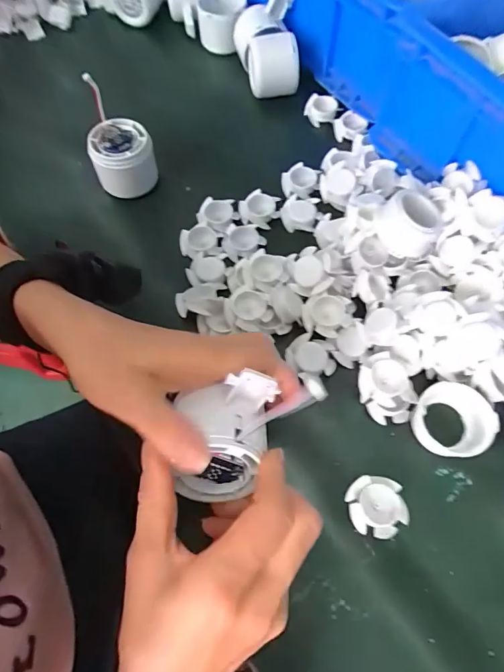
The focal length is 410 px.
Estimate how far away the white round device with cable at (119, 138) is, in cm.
41.7
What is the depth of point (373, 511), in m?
0.290
